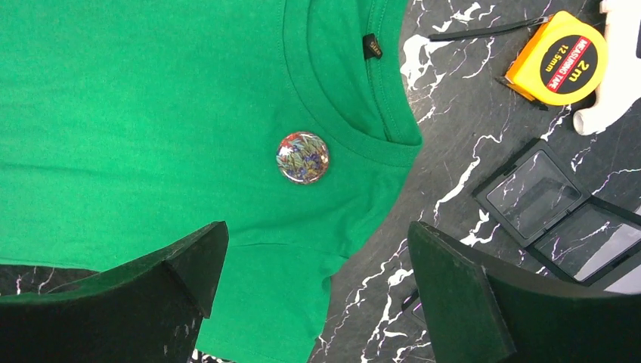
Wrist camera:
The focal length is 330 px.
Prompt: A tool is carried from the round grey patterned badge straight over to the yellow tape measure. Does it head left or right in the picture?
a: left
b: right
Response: b: right

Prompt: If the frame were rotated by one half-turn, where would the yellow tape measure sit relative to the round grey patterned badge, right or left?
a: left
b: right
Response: a: left

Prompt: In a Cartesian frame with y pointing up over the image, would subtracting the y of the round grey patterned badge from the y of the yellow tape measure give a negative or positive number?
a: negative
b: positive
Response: b: positive

